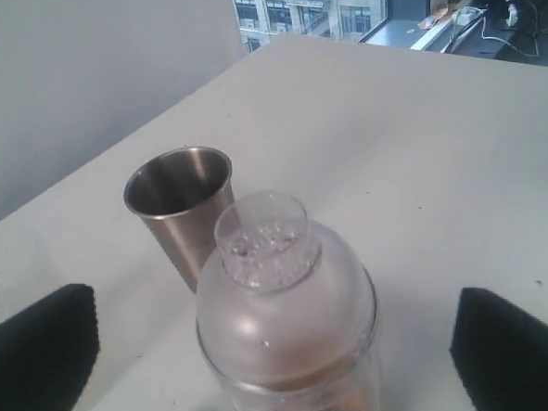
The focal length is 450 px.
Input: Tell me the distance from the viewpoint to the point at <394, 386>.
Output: Approximately 34.5 centimetres.
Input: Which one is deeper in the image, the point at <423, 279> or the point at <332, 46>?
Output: The point at <332, 46> lies farther out.
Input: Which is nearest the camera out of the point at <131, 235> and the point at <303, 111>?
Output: Pretty sure it's the point at <131, 235>.
